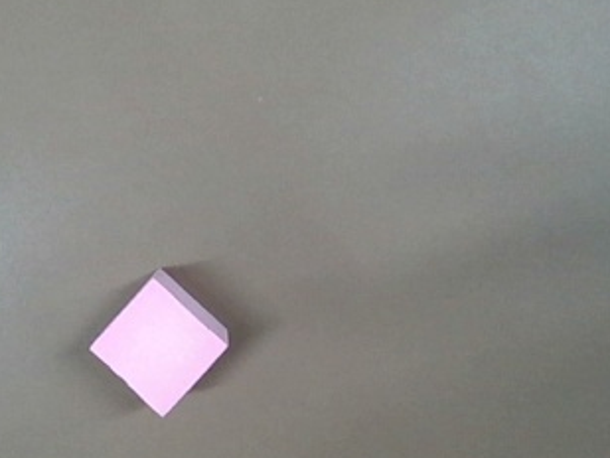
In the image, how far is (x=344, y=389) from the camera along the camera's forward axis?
52.8 cm

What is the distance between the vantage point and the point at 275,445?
1.721 ft

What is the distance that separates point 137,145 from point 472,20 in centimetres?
23.7

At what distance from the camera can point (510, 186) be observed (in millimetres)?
533

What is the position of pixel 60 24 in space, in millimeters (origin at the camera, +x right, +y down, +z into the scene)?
(-165, -138, 500)

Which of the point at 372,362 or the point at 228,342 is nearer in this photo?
the point at 228,342

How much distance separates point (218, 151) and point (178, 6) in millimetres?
100

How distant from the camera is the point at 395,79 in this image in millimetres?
523

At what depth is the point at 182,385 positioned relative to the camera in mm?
457

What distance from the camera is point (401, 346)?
0.530 meters

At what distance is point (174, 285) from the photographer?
496 millimetres

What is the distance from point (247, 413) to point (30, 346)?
15.6cm

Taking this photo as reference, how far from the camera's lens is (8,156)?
19.66 inches

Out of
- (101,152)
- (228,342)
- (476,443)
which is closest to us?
(228,342)

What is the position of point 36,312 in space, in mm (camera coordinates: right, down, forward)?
(-184, 58, 505)

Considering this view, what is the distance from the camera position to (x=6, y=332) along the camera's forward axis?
0.504 metres

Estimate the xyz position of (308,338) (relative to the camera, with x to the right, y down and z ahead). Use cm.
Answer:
(0.1, 7.4, 52.4)

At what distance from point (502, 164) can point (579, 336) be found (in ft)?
0.414

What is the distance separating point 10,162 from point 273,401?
0.242 m

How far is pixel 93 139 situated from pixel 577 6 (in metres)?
0.331

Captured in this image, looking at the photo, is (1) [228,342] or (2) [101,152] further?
(2) [101,152]

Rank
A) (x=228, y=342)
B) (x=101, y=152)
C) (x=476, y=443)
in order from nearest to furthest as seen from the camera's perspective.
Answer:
(x=228, y=342)
(x=101, y=152)
(x=476, y=443)
